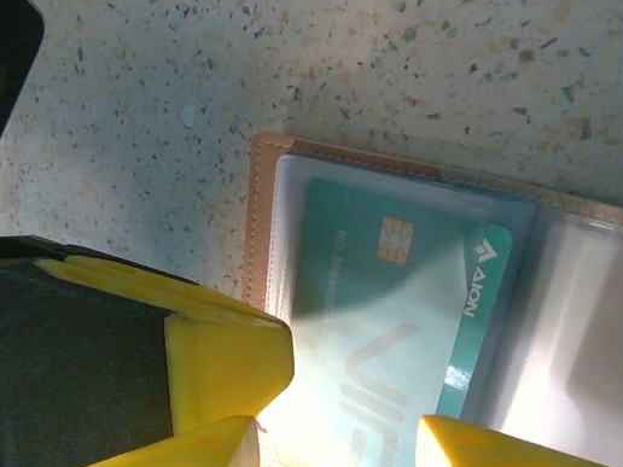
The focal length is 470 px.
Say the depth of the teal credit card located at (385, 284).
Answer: 0.121m
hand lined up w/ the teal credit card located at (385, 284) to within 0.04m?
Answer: yes
